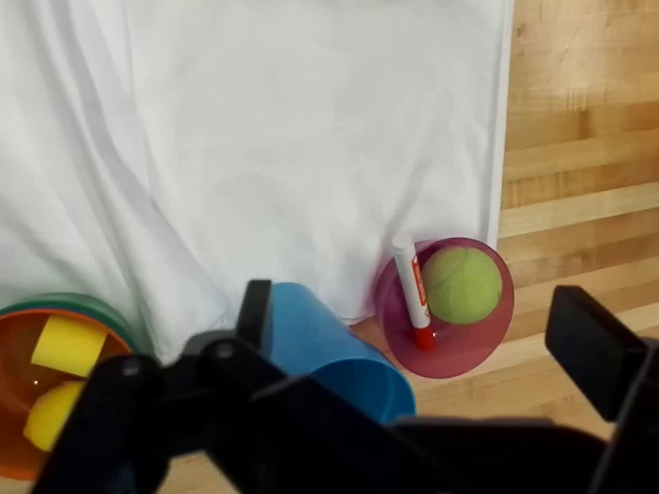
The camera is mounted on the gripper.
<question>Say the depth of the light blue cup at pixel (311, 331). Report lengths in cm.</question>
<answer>around 32.7 cm</answer>
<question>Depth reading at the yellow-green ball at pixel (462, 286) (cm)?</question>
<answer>around 40.8 cm</answer>
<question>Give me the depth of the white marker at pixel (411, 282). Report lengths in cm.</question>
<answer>around 39.9 cm</answer>
